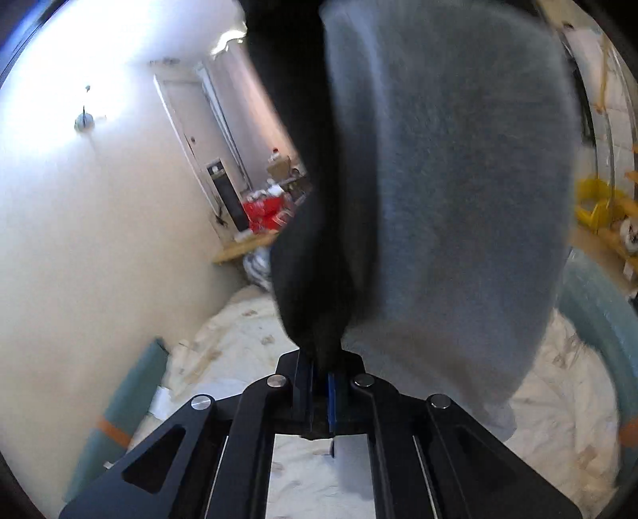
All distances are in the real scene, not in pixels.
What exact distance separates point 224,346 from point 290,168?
46.75 inches

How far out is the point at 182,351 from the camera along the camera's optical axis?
0.952m

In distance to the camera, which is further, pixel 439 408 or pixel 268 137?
pixel 268 137

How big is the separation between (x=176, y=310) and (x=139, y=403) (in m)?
0.524

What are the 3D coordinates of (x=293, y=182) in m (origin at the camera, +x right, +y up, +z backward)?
(-0.175, 0.567, -1.589)

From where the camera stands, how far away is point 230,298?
1451mm

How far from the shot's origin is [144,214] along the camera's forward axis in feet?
3.310

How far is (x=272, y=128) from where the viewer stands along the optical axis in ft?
5.236

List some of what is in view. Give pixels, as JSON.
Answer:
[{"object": "black-and-grey knit garment", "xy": [447, 192]}]

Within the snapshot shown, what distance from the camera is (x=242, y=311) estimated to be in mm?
1193

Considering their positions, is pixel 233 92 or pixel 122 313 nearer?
pixel 122 313

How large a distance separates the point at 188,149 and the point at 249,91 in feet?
2.139

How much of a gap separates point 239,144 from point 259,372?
1680 millimetres

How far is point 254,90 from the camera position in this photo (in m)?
1.445

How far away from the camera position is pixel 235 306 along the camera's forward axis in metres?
1.276

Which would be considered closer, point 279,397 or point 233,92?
point 279,397

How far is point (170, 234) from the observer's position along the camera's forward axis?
1.151 metres

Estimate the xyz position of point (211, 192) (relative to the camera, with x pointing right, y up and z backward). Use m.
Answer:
(-0.719, 0.497, -1.477)
